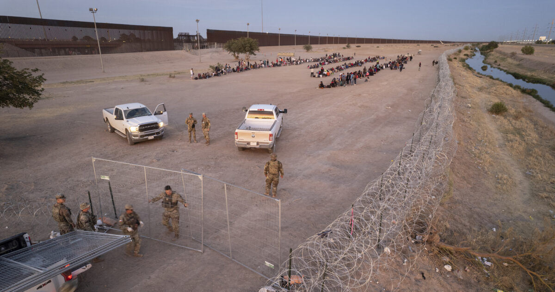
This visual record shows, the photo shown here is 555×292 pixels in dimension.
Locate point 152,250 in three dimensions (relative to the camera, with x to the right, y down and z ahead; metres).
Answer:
(-3.03, 2.52, 6.98)

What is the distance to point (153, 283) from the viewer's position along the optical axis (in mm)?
5918

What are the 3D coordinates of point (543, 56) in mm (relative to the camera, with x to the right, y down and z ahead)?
(64659, -21666, 70000)

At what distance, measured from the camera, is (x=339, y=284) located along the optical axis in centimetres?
486

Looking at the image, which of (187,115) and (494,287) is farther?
(187,115)

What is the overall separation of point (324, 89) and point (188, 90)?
1388 cm

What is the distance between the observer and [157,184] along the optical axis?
1009cm

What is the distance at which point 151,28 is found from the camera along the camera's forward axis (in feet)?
229

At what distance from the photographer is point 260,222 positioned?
7988 millimetres

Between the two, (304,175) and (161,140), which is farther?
(161,140)

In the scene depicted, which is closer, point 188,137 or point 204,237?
point 204,237

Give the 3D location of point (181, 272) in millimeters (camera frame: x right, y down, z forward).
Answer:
(-2080, 2728, 6203)

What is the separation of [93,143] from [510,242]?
16969 mm

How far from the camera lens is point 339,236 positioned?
564 centimetres

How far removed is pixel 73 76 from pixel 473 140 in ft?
150

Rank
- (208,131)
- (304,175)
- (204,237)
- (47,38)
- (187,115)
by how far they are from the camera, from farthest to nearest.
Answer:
1. (47,38)
2. (187,115)
3. (208,131)
4. (304,175)
5. (204,237)

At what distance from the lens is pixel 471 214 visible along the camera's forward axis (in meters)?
8.85

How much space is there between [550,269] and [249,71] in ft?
147

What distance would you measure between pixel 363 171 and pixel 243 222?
556 cm

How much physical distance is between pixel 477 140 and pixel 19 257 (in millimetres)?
18566

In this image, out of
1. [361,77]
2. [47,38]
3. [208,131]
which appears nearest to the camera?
[208,131]

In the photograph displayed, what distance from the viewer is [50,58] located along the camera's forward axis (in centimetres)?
4731

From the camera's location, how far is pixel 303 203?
29.7ft
